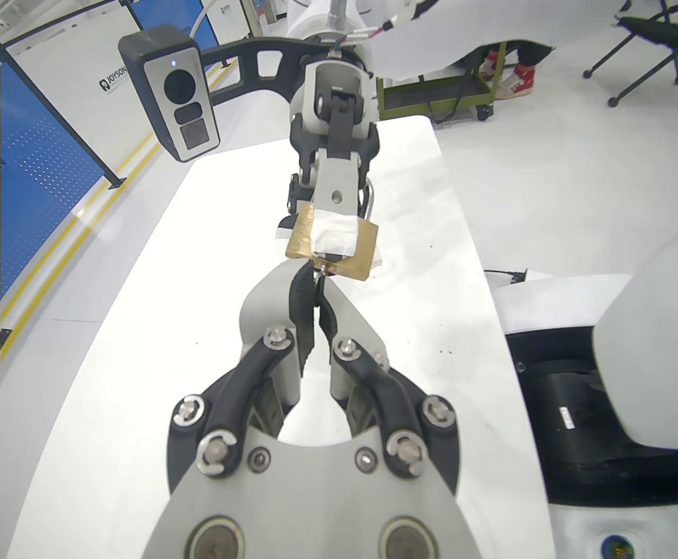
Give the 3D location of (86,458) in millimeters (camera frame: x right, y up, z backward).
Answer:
(-294, -222, -289)

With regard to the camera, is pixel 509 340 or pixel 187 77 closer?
pixel 187 77

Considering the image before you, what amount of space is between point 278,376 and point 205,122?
16.5cm

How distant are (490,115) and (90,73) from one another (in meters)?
2.97

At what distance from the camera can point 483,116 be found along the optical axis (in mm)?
1509

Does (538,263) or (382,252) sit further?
(538,263)

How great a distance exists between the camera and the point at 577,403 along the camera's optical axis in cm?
47.6

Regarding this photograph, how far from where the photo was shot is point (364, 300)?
0.33 m

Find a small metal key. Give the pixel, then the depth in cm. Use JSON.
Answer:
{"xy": [320, 270], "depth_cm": 12.7}

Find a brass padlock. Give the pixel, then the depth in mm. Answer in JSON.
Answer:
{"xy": [366, 249], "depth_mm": 130}

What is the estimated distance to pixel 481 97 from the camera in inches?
57.01

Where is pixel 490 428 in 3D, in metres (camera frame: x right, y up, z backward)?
(0.160, -0.138, -0.229)

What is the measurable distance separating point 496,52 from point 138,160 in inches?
112.71

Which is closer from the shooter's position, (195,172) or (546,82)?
(195,172)

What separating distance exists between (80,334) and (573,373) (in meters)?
1.94

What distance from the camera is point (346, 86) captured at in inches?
5.54

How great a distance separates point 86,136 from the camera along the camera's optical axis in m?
1.83

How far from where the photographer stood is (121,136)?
83.36 inches

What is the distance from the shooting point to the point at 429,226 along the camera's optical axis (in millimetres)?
376
